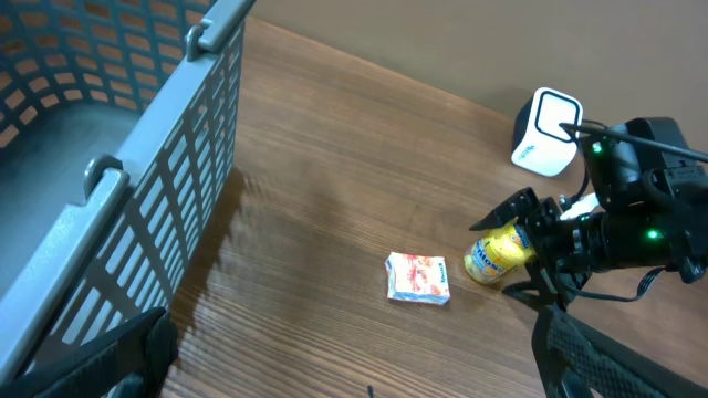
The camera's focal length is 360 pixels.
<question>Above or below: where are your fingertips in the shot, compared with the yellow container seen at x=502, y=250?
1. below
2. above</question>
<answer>1</answer>
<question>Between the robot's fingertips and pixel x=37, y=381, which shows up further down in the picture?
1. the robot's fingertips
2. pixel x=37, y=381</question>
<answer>2</answer>
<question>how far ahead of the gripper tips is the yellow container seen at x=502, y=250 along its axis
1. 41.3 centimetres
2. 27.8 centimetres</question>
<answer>2</answer>
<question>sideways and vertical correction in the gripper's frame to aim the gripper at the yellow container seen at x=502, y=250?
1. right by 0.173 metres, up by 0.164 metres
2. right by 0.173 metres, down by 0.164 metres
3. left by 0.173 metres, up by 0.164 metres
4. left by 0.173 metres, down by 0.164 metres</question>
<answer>2</answer>
